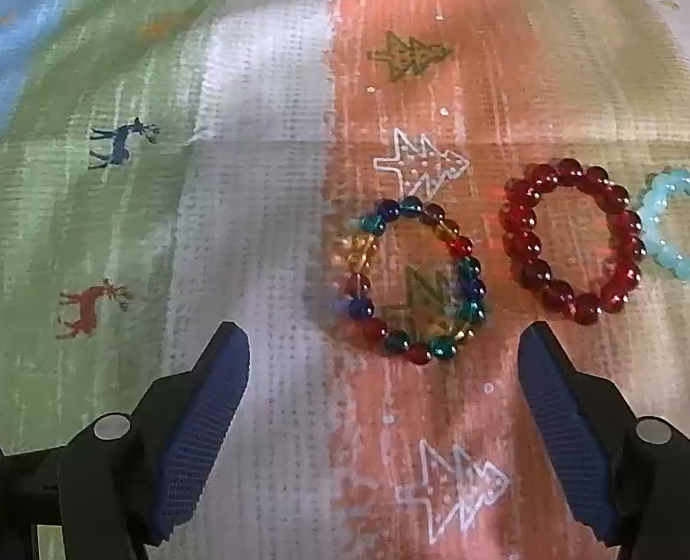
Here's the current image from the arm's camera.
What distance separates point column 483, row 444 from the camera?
about 17cm

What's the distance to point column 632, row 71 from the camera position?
about 23cm

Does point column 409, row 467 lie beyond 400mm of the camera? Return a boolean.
false

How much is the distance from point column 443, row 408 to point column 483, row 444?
about 2cm

